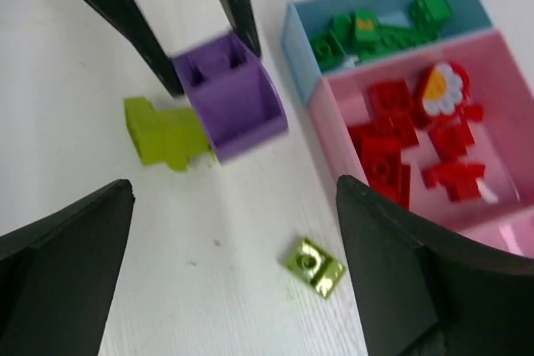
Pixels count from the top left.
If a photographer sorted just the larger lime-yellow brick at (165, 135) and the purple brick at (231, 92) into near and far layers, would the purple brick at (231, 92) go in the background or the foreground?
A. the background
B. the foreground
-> B.
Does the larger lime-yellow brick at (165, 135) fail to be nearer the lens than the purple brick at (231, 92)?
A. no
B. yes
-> B.
